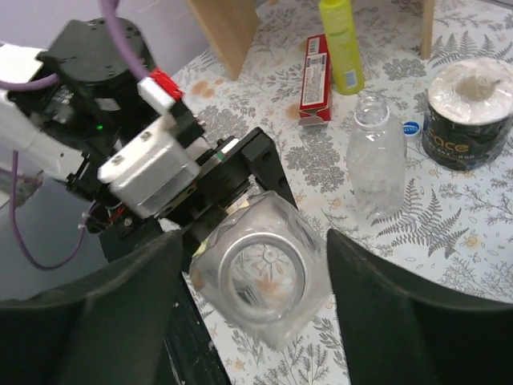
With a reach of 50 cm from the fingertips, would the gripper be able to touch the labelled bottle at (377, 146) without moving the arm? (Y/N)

Y

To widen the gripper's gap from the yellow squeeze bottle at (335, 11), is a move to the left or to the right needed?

left

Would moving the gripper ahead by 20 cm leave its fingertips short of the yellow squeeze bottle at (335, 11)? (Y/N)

Y

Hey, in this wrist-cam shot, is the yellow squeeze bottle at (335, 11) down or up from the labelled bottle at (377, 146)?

up

